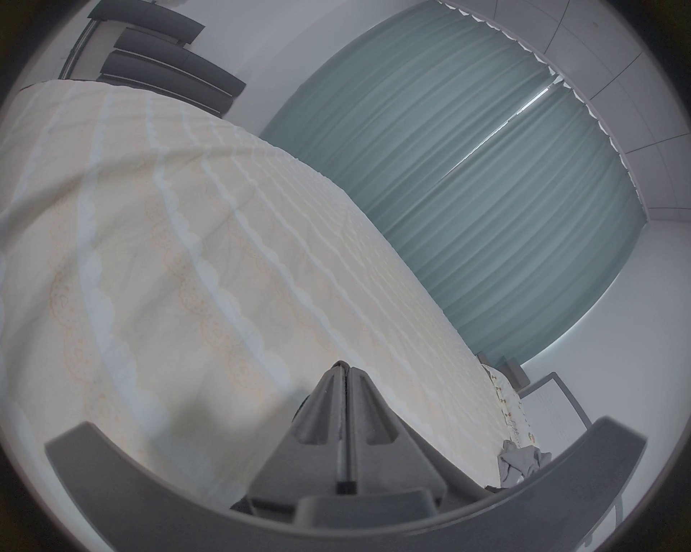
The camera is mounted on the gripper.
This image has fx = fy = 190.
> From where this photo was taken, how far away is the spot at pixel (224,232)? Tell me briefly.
The depth of the spot at pixel (224,232) is 0.16 metres.
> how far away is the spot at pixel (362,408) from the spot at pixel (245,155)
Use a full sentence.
Measured point to point, the spot at pixel (245,155) and the spot at pixel (362,408) are 0.43 metres apart.
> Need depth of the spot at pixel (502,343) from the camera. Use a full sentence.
Measured from the camera, the spot at pixel (502,343) is 1.21 metres away.
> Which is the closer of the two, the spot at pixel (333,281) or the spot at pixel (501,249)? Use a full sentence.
Out of the spot at pixel (333,281) and the spot at pixel (501,249), closest to the camera is the spot at pixel (333,281).
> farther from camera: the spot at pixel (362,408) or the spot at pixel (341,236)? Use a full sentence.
In terms of distance to the camera, between the spot at pixel (362,408) and the spot at pixel (341,236) the larger belongs to the spot at pixel (341,236).
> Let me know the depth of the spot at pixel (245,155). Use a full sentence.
In this image, the depth of the spot at pixel (245,155) is roughly 0.31 metres.
